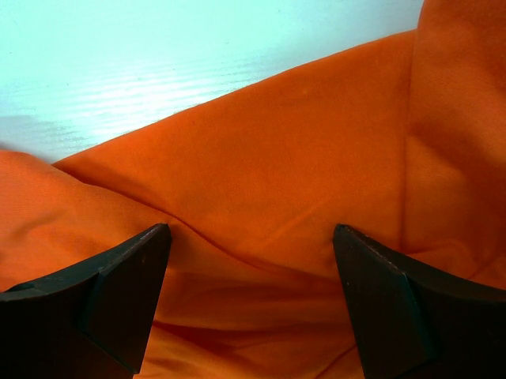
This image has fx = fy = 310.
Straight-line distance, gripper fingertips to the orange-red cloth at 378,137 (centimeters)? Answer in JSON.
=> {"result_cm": 7.3}
